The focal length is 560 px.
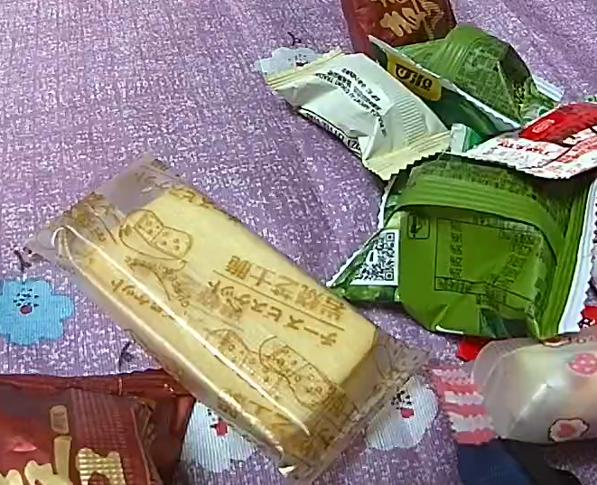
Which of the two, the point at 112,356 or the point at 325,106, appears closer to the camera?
the point at 112,356

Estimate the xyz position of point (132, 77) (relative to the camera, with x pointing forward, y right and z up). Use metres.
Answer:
(0.175, -0.055, 0.056)

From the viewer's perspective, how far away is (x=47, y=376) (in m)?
0.112

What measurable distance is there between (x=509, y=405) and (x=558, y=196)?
5.1 centimetres

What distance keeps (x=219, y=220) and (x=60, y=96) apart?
0.264 feet

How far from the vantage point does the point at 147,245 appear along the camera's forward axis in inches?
4.91

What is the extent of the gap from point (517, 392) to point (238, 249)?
0.227ft

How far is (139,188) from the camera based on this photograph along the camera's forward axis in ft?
0.442

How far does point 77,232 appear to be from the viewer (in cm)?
12.3

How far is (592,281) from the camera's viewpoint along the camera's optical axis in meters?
0.139

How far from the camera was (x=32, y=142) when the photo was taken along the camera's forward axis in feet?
0.508

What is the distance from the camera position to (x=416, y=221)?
0.125 metres

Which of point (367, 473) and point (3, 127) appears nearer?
point (367, 473)

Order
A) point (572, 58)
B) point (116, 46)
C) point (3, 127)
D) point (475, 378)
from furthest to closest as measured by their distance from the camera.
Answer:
1. point (572, 58)
2. point (116, 46)
3. point (3, 127)
4. point (475, 378)

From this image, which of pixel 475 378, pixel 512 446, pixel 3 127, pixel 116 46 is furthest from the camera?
pixel 116 46

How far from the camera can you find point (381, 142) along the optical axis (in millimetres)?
149

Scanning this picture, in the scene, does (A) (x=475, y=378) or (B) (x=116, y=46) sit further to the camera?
(B) (x=116, y=46)

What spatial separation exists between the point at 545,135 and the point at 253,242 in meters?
0.082

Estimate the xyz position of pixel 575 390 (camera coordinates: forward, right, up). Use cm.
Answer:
(9.6, 5.5, -2.8)

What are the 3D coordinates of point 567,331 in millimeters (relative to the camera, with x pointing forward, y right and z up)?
(101, 54, -17)

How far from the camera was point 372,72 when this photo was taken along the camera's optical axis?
0.513 feet

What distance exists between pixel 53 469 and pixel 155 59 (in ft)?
0.485

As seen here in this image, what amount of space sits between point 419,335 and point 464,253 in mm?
23
